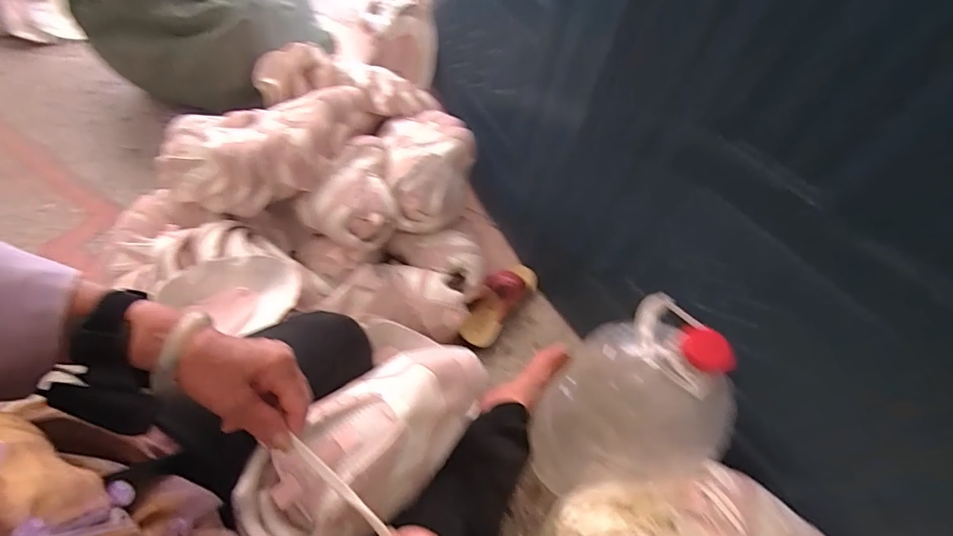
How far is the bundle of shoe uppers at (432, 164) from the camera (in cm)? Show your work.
Edge pixels: (428, 110), (428, 233)
Real span ≈ 25.7 cm
Apparent span = 233 - 110 = 123 px
Focal length ≈ 450 px
Depth = focal length · real span / apparent span = 450 · 25.7 / 123 = 94.0 cm
